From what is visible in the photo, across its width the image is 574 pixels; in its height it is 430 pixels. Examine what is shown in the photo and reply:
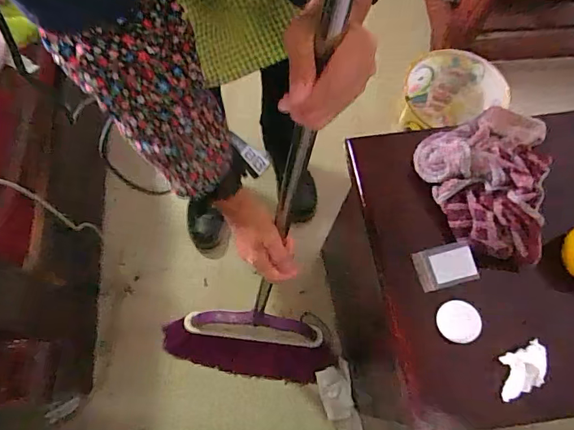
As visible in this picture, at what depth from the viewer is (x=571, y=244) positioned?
0.556m

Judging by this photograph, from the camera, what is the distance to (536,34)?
4.366 ft

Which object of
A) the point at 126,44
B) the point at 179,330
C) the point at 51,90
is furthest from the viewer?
the point at 179,330

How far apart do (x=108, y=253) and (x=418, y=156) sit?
0.741 metres

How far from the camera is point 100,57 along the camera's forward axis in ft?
1.109

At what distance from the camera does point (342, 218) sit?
86.8 centimetres

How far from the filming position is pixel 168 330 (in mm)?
949

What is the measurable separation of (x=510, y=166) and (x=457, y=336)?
215 millimetres

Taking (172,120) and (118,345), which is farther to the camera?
(118,345)

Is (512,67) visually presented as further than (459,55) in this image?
Yes

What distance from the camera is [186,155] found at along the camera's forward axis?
45.8 centimetres

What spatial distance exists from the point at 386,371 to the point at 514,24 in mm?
1129

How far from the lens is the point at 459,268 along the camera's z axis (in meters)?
0.564

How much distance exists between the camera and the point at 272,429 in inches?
35.79

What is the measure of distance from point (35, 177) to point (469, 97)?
37.21 inches

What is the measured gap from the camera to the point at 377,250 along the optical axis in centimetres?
59.2

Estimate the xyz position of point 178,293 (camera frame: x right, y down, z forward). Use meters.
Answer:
(-0.269, 0.193, 1.058)

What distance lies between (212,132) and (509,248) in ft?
1.251

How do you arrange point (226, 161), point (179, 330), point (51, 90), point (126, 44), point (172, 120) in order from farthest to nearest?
point (179, 330)
point (51, 90)
point (226, 161)
point (172, 120)
point (126, 44)

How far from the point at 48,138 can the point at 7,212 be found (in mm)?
184

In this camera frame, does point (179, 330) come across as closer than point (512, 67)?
Yes

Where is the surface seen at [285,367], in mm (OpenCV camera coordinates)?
(-8, 335, 968)

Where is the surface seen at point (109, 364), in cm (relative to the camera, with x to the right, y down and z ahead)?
(-38.8, 32.8, 92.3)
